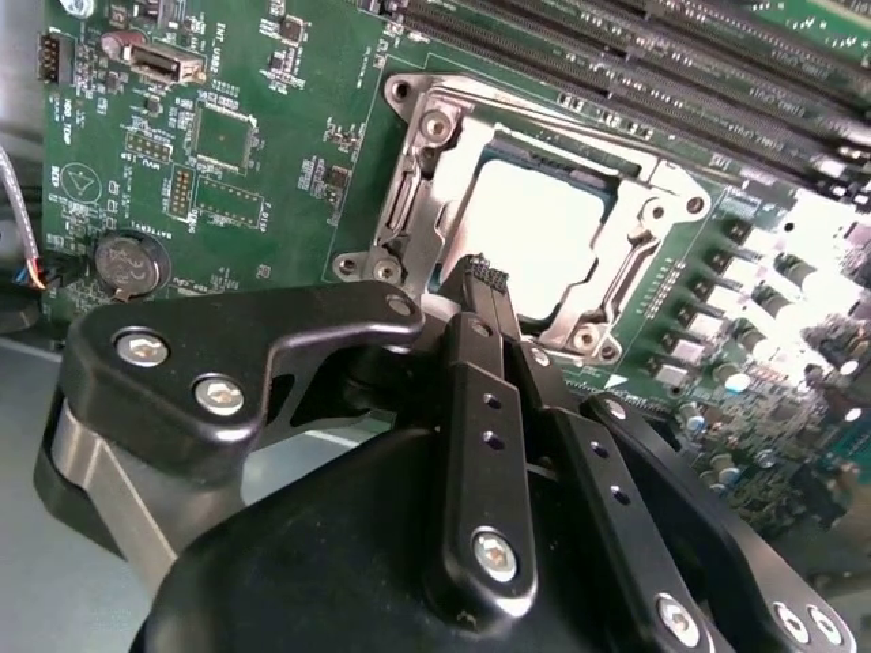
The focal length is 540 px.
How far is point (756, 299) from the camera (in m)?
0.179
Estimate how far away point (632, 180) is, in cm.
15.6
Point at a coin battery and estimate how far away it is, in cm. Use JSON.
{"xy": [127, 261], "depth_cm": 17.0}
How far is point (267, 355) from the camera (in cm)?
8.3
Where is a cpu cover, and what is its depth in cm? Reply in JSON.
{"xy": [415, 203], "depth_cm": 16.0}
